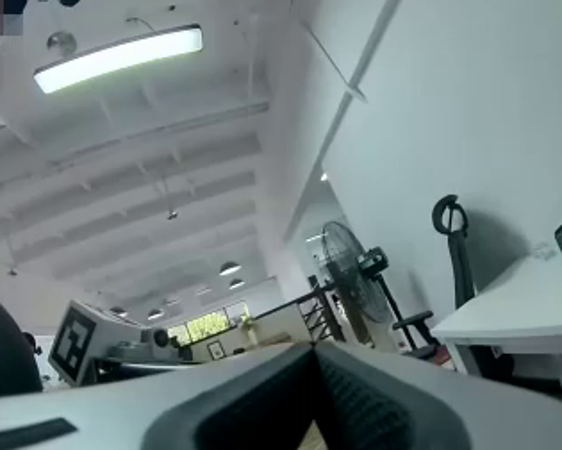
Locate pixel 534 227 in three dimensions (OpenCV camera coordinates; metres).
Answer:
(0.984, 0.031, 0.785)

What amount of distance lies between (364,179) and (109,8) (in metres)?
2.355

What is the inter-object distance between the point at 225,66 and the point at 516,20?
2765 mm

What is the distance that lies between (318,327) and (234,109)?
9.542 feet

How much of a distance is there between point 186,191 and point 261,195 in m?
1.335

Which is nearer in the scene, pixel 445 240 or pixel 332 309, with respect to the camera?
pixel 445 240

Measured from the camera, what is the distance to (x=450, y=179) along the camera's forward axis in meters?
1.140

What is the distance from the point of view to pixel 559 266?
21.86 inches

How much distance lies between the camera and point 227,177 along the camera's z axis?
14.945ft

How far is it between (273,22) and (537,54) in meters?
2.321

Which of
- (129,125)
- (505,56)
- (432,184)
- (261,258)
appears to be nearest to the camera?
(505,56)

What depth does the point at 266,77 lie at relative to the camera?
115.63 inches

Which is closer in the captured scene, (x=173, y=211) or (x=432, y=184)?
(x=432, y=184)

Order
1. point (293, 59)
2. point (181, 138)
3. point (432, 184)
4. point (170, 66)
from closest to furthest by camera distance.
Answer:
1. point (432, 184)
2. point (293, 59)
3. point (170, 66)
4. point (181, 138)

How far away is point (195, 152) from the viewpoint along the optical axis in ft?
12.870

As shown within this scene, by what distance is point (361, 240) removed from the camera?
2262 mm

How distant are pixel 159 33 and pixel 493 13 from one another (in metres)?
1.917

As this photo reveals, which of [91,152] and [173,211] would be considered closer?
[91,152]

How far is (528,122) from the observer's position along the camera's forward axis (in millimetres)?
678

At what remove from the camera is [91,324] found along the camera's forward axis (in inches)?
8.05

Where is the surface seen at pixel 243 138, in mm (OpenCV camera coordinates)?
(-600, -1331, 4047)

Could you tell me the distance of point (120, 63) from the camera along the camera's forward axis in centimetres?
159.7

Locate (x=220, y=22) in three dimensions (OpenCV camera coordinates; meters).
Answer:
(-0.605, -1.821, 2.067)
